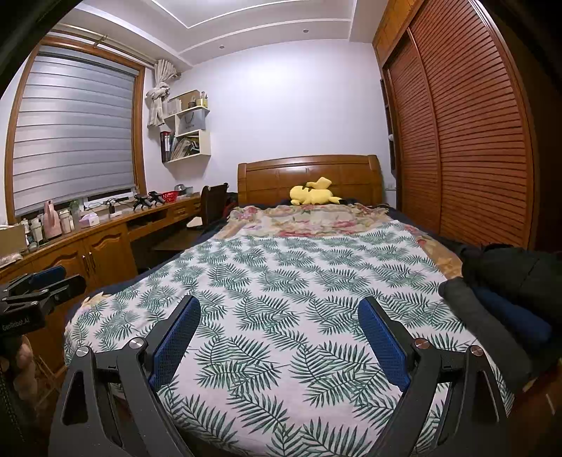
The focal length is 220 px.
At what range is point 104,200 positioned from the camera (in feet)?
5.03

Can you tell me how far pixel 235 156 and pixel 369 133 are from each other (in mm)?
1490

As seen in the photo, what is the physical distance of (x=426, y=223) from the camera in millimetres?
1019

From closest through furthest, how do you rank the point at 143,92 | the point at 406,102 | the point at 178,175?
the point at 406,102, the point at 143,92, the point at 178,175

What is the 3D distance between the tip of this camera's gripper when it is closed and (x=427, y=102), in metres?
1.28

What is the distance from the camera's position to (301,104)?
2.04m

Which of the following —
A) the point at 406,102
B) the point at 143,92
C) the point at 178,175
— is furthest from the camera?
the point at 178,175

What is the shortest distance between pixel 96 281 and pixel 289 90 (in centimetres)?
249.1

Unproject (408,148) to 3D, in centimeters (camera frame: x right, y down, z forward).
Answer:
(87.1, -56.8, 115.8)

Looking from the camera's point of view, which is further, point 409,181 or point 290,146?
point 290,146

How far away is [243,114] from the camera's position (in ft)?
7.05

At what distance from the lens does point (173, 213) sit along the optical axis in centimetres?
196.1

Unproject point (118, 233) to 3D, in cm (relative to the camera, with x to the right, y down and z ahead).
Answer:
(-112.1, -1.6, 125.5)

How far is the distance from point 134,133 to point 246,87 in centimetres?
134.1

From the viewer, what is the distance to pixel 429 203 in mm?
970

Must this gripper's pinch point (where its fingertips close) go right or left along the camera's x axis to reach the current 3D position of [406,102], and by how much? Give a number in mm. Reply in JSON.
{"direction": "right", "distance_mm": 851}

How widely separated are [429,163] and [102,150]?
248.9cm

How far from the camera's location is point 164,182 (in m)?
2.36

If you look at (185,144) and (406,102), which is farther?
(185,144)

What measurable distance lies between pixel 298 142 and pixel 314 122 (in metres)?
0.29

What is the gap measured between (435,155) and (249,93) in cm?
205.1

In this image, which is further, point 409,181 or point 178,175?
point 178,175

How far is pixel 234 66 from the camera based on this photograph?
6.579 ft

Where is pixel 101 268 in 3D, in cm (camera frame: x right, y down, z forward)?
(-113.7, 21.2, 107.0)

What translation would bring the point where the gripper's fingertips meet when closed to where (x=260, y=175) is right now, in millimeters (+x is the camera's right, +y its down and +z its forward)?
(-165, -659, 2102)

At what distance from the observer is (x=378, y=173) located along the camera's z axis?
206.4 centimetres
